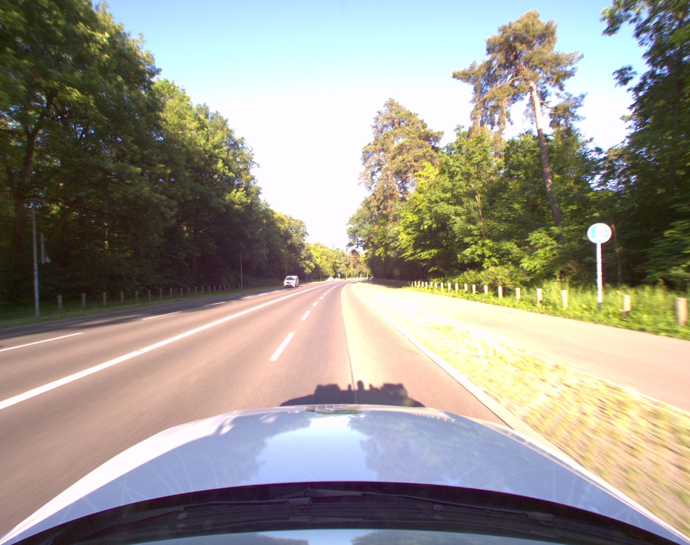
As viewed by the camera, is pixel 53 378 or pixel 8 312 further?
pixel 8 312

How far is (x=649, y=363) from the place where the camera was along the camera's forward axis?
5.74 metres

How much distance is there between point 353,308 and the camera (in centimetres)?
1618

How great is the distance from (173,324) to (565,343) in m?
10.9

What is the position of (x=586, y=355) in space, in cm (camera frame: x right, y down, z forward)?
(435, 148, 632)

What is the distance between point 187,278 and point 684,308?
115 feet

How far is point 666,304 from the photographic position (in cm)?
911

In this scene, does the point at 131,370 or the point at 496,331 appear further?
the point at 496,331

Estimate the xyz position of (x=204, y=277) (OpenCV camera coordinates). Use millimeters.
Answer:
(-17435, 575, 40636)

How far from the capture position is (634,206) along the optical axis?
45.7 ft

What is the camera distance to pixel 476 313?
1296cm

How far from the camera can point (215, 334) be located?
8.84 meters

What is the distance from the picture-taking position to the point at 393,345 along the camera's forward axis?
748cm

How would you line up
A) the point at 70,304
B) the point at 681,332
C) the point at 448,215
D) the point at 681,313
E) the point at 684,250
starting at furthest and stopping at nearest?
1. the point at 448,215
2. the point at 70,304
3. the point at 684,250
4. the point at 681,313
5. the point at 681,332

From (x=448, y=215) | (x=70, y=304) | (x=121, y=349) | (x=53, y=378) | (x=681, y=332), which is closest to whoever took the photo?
(x=53, y=378)

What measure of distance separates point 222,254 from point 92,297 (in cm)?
2765

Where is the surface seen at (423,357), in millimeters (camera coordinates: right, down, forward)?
(1455, 1596, 6424)

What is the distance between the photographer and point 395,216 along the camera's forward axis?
44.1 meters

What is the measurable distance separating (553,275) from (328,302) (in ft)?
39.5

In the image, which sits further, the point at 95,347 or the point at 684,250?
the point at 684,250

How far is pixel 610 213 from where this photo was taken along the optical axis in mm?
14589

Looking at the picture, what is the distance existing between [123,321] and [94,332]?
2.52 m

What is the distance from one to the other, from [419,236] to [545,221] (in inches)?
399
